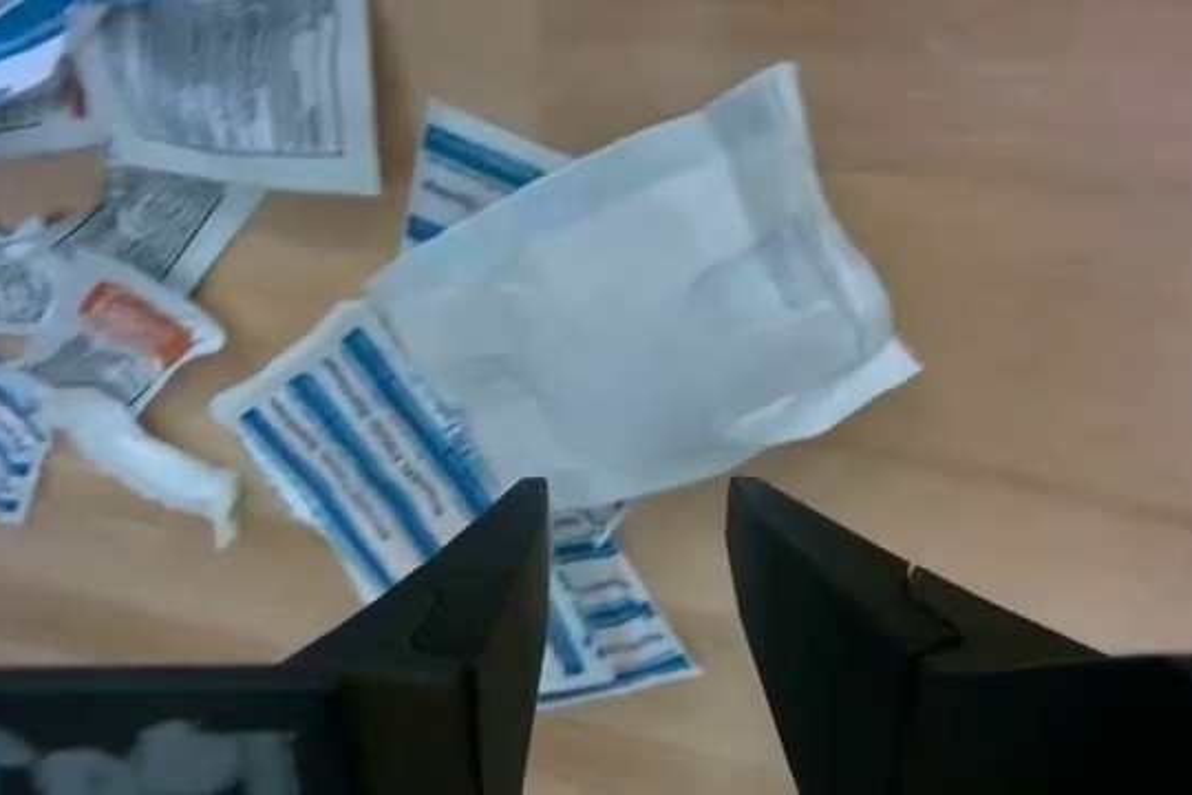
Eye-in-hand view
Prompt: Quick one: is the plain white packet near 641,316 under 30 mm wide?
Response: No

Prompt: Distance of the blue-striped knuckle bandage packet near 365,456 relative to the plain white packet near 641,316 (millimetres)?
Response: 69

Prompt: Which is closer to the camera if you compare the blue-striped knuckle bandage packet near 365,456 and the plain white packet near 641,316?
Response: plain white packet

